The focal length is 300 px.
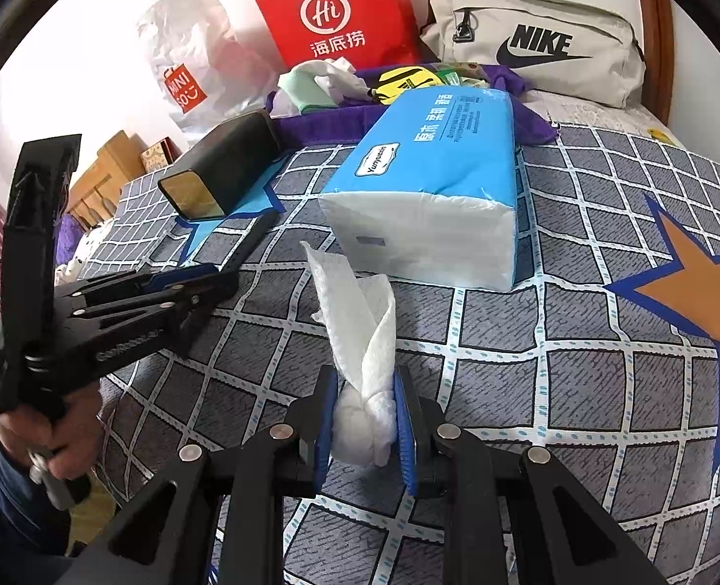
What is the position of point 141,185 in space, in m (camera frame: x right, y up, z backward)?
(-0.414, 0.205, -0.427)

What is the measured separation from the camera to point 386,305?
13.2cm

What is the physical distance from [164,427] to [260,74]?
0.555 metres

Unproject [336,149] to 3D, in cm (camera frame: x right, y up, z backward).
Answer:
(-2.3, 14.4, -27.5)

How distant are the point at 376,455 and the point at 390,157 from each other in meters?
0.125

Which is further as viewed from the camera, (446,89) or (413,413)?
(446,89)

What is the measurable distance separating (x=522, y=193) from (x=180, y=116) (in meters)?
0.617

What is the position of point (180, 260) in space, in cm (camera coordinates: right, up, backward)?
(-16.5, 3.0, -23.8)

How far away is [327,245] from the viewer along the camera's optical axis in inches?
7.44

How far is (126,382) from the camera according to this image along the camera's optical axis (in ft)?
0.548

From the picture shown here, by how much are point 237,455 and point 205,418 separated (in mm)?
94

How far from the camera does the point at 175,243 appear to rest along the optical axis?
0.869 ft

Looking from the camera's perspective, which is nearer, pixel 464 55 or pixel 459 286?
pixel 459 286

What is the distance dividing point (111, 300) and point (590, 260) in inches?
11.50

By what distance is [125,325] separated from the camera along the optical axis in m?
0.098

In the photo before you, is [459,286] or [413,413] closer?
[413,413]

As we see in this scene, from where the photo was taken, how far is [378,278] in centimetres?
14.2

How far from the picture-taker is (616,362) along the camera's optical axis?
0.086 metres

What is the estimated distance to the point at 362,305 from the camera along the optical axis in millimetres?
129

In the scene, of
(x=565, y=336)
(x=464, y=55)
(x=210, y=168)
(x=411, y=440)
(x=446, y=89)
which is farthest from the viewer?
(x=464, y=55)

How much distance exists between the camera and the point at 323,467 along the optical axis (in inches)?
2.77

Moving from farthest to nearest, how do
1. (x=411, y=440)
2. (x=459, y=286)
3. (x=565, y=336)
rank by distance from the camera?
1. (x=459, y=286)
2. (x=565, y=336)
3. (x=411, y=440)

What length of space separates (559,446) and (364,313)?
0.316 feet
